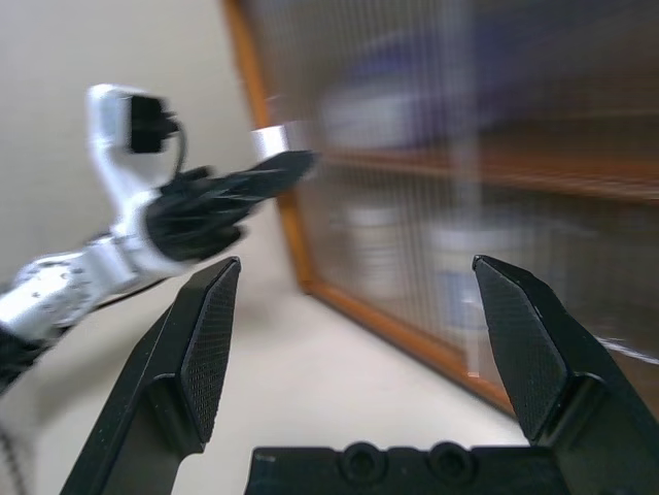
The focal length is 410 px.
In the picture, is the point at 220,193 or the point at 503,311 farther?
the point at 220,193

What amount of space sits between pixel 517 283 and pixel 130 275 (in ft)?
0.97

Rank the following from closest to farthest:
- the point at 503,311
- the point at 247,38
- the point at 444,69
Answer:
the point at 503,311
the point at 444,69
the point at 247,38

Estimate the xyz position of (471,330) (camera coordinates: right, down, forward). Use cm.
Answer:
(9.8, 5.6, 27.2)

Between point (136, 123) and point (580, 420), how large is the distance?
11.50 inches

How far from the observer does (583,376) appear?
0.215 ft

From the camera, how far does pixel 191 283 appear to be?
9.1 centimetres

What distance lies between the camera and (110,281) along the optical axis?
31.5cm

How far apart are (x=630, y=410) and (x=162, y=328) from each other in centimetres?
7.8

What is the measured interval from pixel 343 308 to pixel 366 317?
0.03 metres

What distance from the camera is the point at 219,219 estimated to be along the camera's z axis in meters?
0.26

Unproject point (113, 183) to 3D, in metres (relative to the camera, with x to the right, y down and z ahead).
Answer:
(-0.146, -0.044, 0.279)

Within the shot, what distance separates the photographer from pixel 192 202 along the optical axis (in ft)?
0.84

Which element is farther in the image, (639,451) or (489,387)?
(489,387)

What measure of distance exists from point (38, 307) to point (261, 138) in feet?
0.75

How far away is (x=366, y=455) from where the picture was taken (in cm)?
6.3

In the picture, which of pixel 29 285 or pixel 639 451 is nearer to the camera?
pixel 639 451

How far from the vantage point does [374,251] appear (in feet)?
1.08

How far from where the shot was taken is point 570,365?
2.63 inches

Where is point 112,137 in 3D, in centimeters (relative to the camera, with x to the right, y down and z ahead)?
(-14.1, -7.3, 26.9)

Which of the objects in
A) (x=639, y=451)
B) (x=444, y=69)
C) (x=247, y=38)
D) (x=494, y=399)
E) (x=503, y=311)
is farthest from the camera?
(x=247, y=38)

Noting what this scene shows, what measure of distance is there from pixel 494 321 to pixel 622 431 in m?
0.04

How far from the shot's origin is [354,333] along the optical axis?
0.37 m
